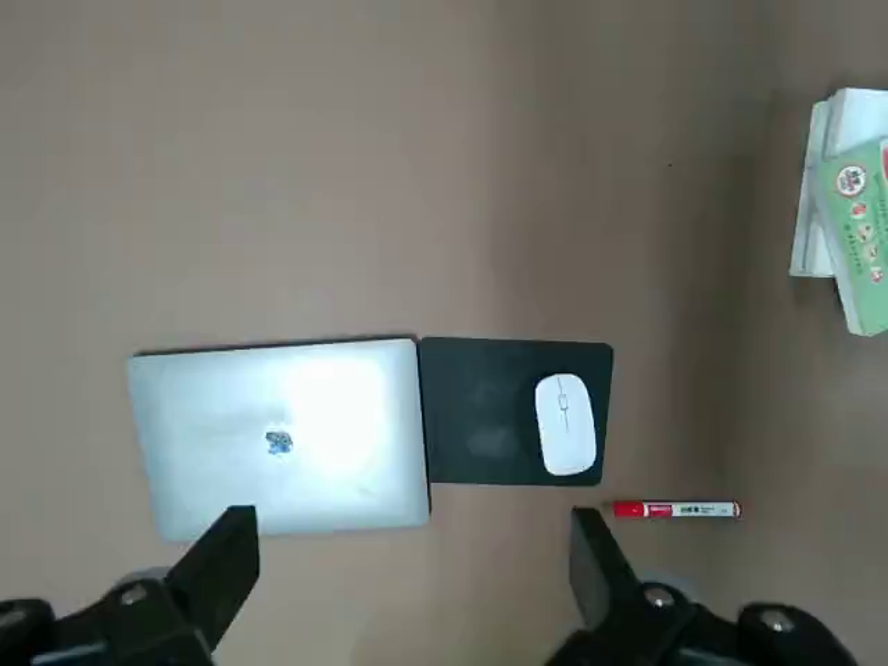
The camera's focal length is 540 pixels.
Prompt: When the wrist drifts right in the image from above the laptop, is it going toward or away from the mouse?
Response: Toward.

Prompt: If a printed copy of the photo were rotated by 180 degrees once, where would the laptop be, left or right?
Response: Right.

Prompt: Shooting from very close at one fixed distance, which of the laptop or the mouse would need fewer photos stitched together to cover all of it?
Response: The mouse.

